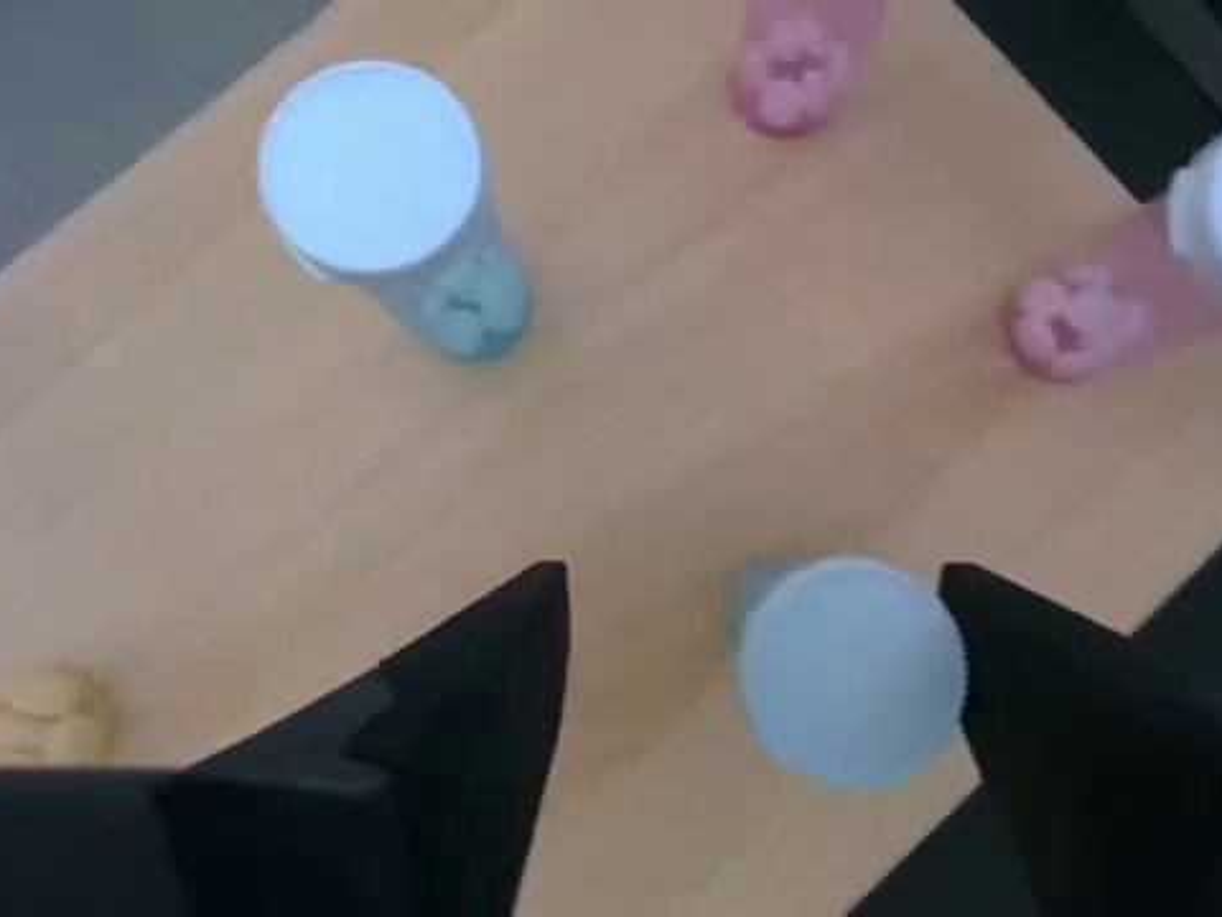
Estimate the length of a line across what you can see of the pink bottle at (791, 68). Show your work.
Physical span ≈ 2.3 cm
Opposite edges: (734, 68), (859, 68)
Span in pixels = 859 − 734 = 125 px
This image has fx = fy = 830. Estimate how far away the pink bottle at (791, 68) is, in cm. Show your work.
Distance from the camera = focal length × physical span ÷ span in pixels = 830 × 2.3 ÷ 125 = 15.3 cm
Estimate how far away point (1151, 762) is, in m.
0.064
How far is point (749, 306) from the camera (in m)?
0.156
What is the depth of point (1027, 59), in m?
0.160
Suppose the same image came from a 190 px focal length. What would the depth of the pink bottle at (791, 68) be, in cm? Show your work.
Distance from the camera = focal length × physical span ÷ span in pixels = 190 × 2.3 ÷ 125 = 3.5 cm
